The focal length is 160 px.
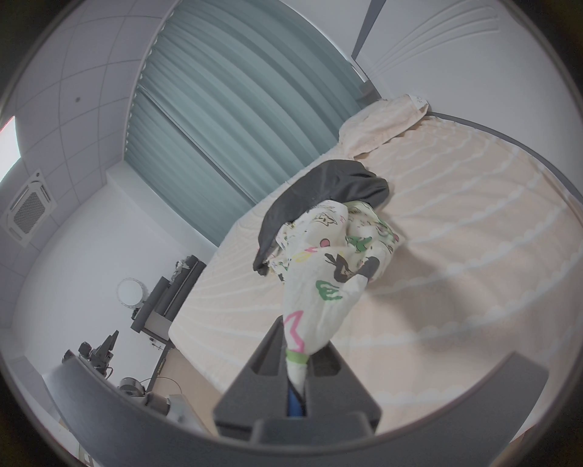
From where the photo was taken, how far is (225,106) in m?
1.245

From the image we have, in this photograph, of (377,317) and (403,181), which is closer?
(377,317)

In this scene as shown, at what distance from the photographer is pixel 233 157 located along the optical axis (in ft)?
5.366

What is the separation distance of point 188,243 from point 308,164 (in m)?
2.496

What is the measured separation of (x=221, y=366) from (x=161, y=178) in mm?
2910

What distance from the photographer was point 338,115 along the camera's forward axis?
1.202 metres

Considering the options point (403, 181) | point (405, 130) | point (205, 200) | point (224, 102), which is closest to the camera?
point (403, 181)

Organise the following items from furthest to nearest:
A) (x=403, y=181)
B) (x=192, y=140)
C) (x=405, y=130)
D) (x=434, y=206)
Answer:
(x=192, y=140), (x=405, y=130), (x=403, y=181), (x=434, y=206)

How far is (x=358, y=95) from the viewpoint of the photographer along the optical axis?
1.058 metres

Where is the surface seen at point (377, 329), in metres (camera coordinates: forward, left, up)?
(0.187, -0.125, -0.136)

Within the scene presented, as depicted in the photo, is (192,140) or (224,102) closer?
(224,102)

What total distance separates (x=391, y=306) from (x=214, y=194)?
233.1cm

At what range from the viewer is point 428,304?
156 millimetres

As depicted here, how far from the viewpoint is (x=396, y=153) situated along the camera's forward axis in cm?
43.3

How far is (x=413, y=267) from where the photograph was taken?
8.10 inches

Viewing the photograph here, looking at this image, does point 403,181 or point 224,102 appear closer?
point 403,181

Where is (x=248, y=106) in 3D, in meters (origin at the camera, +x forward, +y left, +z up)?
(1.231, 0.410, 1.221)

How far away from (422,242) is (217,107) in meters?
1.942

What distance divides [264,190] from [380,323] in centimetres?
185.0

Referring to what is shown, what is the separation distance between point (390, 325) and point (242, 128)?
1.821 metres

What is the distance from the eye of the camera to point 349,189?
0.386m

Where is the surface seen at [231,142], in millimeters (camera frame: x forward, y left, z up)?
(1515, 650, 997)

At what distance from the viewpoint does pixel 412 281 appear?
0.194 meters
